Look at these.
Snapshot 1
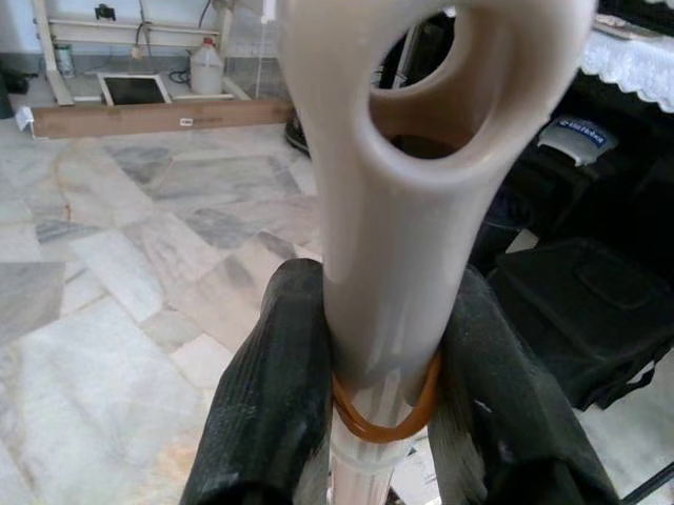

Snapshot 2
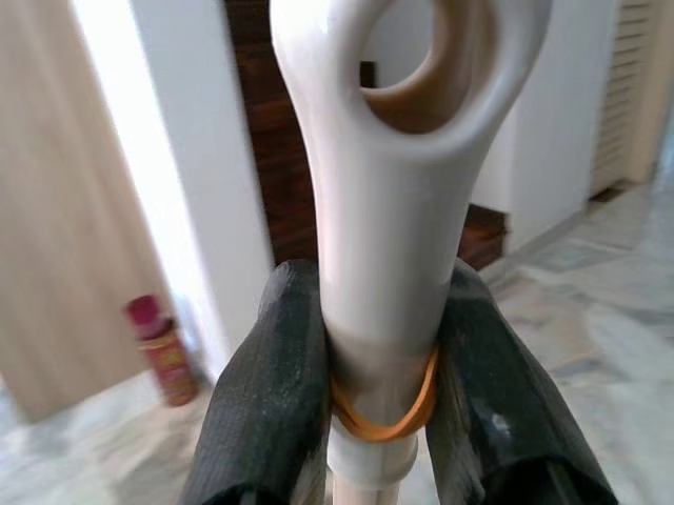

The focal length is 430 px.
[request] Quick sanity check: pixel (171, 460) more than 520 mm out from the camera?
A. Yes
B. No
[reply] A
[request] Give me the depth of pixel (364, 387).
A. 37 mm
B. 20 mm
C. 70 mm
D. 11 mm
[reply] C
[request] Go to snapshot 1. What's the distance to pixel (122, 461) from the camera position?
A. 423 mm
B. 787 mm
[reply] B
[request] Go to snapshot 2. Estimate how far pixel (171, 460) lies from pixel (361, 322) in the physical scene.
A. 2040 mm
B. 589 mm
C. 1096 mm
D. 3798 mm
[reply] C
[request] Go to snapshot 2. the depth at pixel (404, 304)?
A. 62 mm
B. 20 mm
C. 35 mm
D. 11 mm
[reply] A
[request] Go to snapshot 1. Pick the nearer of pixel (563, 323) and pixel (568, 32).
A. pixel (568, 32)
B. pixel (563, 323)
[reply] A
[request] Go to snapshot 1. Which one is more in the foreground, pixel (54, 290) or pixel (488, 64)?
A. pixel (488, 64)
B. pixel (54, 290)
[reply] A
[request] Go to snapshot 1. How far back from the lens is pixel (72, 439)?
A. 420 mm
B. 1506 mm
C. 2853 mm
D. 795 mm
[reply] D
